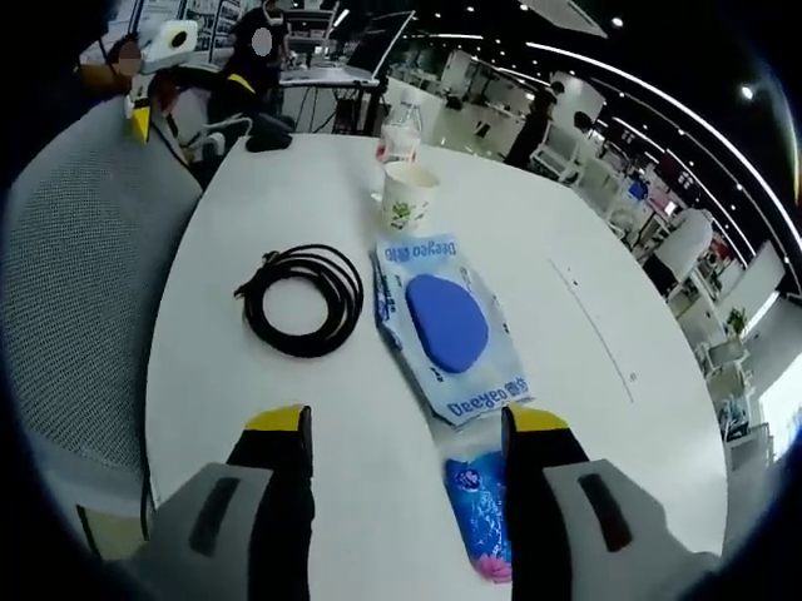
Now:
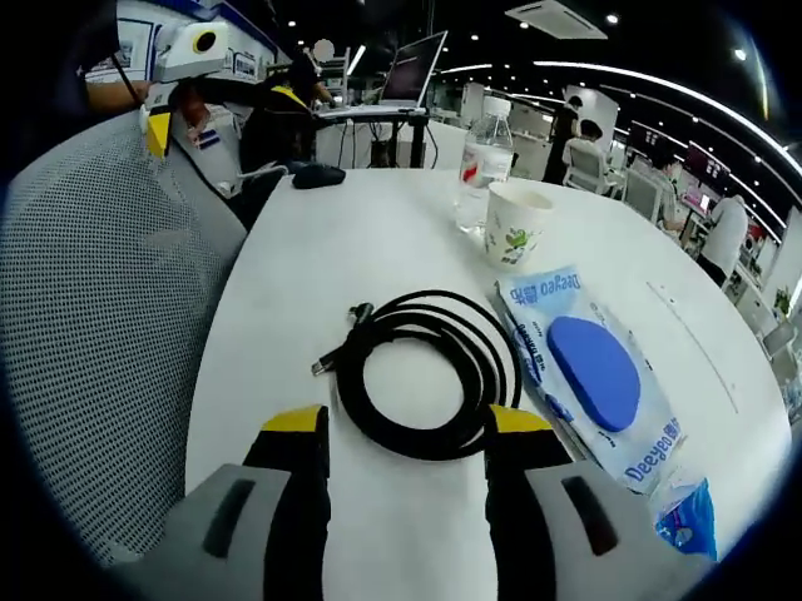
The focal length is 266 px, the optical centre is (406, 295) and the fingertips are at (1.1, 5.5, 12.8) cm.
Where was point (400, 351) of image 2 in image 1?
[290, 285]
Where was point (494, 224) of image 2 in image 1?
[385, 196]
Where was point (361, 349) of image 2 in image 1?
[264, 283]
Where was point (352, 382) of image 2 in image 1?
[255, 305]
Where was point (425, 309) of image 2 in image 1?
[312, 257]
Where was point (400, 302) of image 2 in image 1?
[293, 251]
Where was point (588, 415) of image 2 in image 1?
[425, 352]
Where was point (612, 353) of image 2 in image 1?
[465, 310]
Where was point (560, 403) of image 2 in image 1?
[397, 336]
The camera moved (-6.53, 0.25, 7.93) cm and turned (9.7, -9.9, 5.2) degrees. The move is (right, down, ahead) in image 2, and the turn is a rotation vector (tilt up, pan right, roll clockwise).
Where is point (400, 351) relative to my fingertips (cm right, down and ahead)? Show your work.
Same point in image 1: (290, 285)
Lens distortion: too large to triangulate
Depth by eye ≈ 18.2 cm
Right of the camera ≈ -0.4 cm
Down from the camera ≈ 4.0 cm
Offset = (right, down, depth) - fingertips = (-0.4, 4.0, 18.2) - (1.1, 5.5, 12.8) = (-1.5, -1.5, 5.4) cm
Between the fingers? no
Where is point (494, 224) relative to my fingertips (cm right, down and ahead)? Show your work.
Same point in image 1: (385, 196)
Lens distortion: too large to triangulate
Depth by eye ≈ 24.8 cm
Right of the camera ≈ 8.8 cm
Down from the camera ≈ -7.0 cm
Offset = (right, down, depth) - fingertips = (8.8, -7.0, 24.8) - (1.1, 5.5, 12.8) = (7.7, -12.5, 12.0) cm
Between the fingers? no
